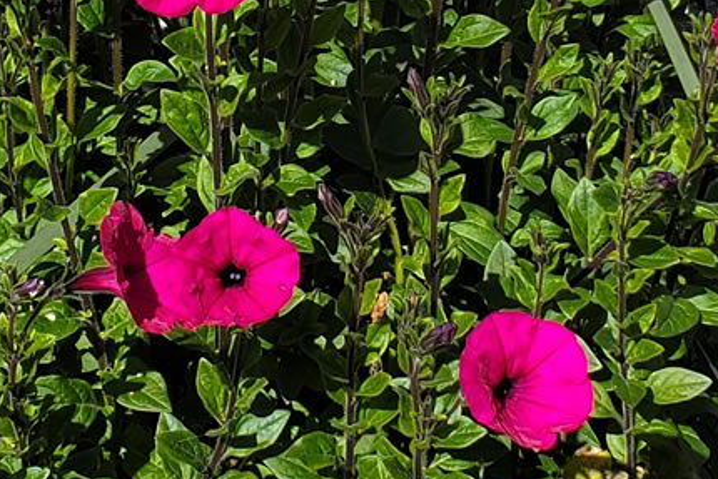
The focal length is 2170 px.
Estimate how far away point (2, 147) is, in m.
1.020
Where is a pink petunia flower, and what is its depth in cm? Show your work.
Position in the image: (526, 378)
Edges: (480, 321), (570, 433)
Apparent size = sqrt((570 - 480)**2 + (433 - 321)**2) = 144 px
True size ~ 5.9 cm
Depth = focal length * true size / apparent size = 2170 * 5.9 / 144 = 88.9 cm
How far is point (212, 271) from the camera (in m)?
0.882
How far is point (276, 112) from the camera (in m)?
1.048
